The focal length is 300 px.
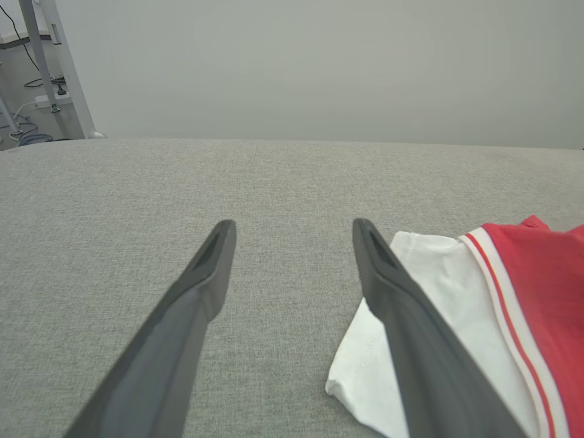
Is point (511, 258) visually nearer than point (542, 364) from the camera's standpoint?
No

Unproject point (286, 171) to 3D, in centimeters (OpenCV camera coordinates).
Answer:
(-0.6, -5.4, 32.9)

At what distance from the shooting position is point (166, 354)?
63 mm

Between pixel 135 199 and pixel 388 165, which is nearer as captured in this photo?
pixel 135 199

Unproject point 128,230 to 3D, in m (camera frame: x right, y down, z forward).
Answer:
(-0.135, 0.010, 0.240)

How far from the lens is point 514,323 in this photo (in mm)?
182

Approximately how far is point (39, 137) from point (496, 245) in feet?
4.80

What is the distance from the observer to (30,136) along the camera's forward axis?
108.9 centimetres

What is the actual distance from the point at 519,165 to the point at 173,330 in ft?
1.60

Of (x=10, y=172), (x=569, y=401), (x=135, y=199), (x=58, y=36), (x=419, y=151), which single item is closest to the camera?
(x=569, y=401)

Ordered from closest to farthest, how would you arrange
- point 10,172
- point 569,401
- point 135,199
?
1. point 569,401
2. point 135,199
3. point 10,172

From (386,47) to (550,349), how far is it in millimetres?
536

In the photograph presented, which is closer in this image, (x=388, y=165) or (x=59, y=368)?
(x=59, y=368)

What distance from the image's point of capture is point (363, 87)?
1.912 ft

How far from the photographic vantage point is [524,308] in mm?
184

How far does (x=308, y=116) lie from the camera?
24.31 inches

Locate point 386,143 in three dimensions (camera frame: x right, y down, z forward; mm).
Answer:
(138, -112, 436)

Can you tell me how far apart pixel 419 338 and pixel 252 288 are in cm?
15.5

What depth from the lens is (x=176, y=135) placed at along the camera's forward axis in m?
0.64

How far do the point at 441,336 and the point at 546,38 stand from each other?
74.0 centimetres

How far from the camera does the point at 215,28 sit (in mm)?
506

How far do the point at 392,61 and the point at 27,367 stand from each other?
0.65 metres

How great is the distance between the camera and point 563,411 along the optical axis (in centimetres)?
15.5
